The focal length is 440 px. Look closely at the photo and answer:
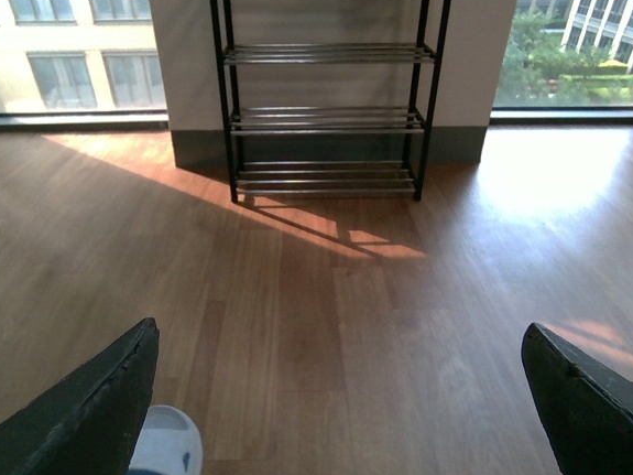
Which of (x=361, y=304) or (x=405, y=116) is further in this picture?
(x=405, y=116)

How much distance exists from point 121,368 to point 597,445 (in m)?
0.086

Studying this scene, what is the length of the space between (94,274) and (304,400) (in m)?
0.540

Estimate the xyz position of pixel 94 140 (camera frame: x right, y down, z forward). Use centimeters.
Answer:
(-81.8, -35.6, 158.0)

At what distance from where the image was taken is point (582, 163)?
4.765ft

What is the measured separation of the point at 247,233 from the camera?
1060mm

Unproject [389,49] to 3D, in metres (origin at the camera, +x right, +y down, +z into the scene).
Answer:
(0.199, -0.518, 1.203)

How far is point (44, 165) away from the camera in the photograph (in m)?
1.388

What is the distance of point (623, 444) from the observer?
7.3cm

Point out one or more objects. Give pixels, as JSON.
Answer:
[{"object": "pale wall", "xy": [178, 55]}]

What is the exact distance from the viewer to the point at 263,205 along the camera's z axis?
1.183 metres

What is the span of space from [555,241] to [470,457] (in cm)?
64.6

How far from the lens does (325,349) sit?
0.756 m

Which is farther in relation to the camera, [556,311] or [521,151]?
[521,151]

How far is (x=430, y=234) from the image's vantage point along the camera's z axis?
1.072m

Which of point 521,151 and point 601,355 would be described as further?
point 521,151

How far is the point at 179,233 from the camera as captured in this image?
1.056 meters

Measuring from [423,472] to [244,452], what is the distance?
0.795 ft
